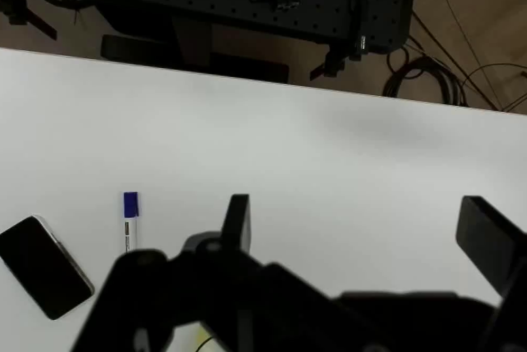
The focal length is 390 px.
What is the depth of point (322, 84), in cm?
140.0
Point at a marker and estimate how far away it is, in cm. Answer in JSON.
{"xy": [130, 197], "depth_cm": 57.5}
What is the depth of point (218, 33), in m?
1.331
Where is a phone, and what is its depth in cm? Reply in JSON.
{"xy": [40, 263], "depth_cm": 55.9}
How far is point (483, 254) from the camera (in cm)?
14.1
